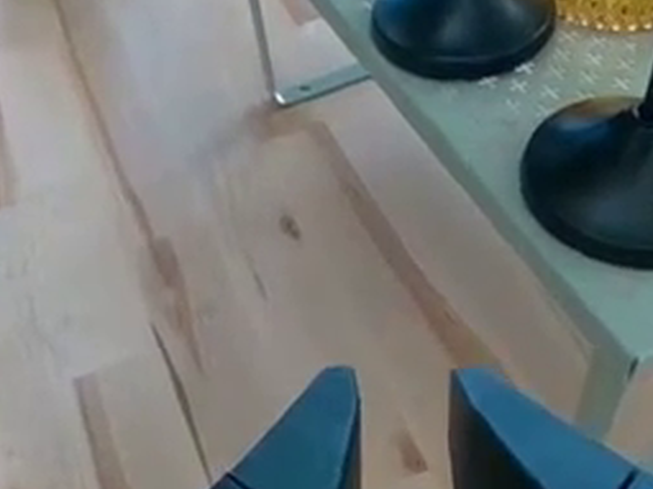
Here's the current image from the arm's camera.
Question: Depth of the spot at (206, 446) from the viewer?
Answer: ~365 mm

Question: Is it the spot at (628, 98) or the spot at (367, 418) that's farther from the camera?
Answer: the spot at (367, 418)

Question: Compare the spot at (485, 203) with the spot at (306, 285): which one is closer to the camera?
Answer: the spot at (485, 203)

